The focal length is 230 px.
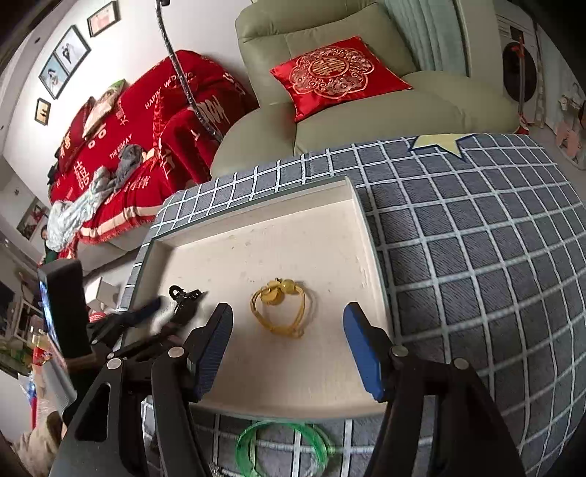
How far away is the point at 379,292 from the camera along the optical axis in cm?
15.2

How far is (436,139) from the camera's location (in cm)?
24.3

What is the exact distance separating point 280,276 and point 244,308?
0.155 feet

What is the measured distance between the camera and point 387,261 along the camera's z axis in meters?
0.19

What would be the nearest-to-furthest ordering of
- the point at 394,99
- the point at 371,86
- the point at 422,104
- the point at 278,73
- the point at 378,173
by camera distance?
the point at 378,173 → the point at 422,104 → the point at 394,99 → the point at 371,86 → the point at 278,73

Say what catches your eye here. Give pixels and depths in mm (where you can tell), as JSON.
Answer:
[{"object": "grey checked cloth", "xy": [476, 293], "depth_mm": 136}, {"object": "green bangle", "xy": [282, 445]}]

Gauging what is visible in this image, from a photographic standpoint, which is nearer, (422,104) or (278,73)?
(422,104)

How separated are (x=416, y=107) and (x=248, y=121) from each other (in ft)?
1.71

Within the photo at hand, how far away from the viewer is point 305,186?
0.23 m

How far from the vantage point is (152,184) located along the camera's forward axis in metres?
0.85

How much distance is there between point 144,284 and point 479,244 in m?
0.40

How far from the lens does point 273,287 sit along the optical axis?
201 millimetres

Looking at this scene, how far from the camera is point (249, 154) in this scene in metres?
0.54

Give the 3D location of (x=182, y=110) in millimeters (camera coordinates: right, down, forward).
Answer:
(-410, -550, 696)

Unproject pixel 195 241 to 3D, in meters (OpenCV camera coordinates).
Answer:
(-0.128, -0.013, 0.299)

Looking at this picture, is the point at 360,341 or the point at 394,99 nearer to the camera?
the point at 360,341

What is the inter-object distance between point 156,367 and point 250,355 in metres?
0.13

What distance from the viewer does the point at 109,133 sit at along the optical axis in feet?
3.57
